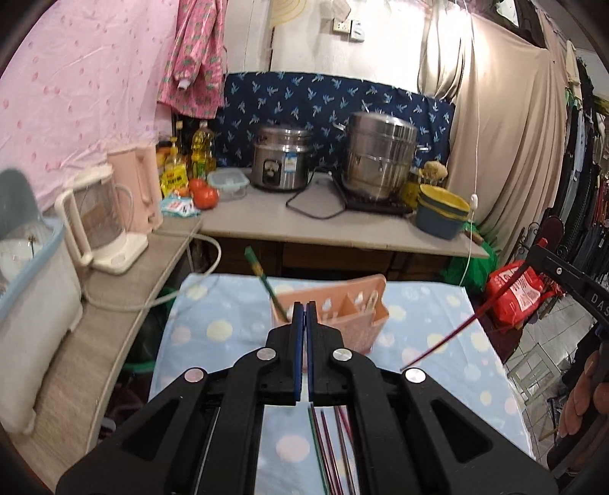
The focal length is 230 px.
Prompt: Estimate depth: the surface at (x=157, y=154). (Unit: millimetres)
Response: 707

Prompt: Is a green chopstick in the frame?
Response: Yes.

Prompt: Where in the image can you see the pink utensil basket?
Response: (x=358, y=305)

